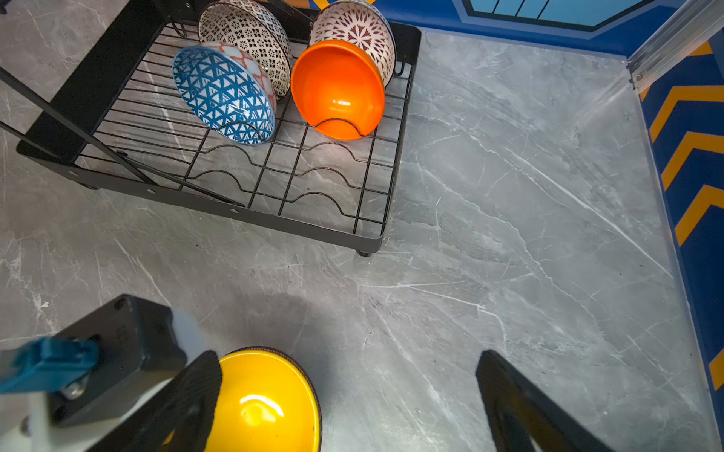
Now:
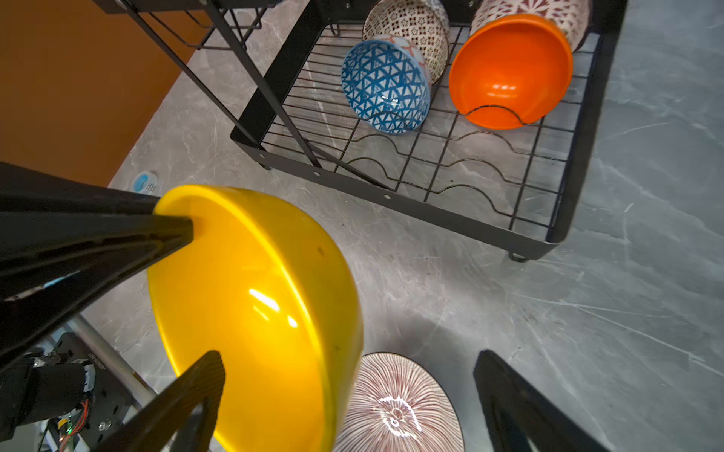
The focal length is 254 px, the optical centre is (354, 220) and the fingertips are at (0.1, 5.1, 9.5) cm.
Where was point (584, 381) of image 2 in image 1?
[417, 347]
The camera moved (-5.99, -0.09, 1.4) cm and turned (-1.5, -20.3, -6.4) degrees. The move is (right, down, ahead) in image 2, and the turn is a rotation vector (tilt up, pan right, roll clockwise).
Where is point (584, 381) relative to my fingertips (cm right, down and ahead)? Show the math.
Match in image 1: (417, 347)
Lens distortion: small
With the camera's turn undone = (417, 347) rotated by (1.5, 20.3, 6.4) degrees = (507, 371)
Disparity in x = 507 − 584 = -77 px
Pixels from centre = 507 − 354 = 153 px
Depth = (focal length × move right − pixels from centre × move ahead) / disparity = (254 × (-5.99) − 153 × 1.4) / (-77) = (-1521.46 − 214.2) / (-77) = -1735.66 / (-77) = 22.5 cm
Right of the camera ≈ 20.5 cm
Down from the camera ≈ 13.3 cm
From the fingertips = (right, down, depth) − fingertips = (20.5, 13.3, 22.5) − (0.1, 5.1, 9.5) = (20.4, 8.2, 13.0) cm
Between the fingers? no
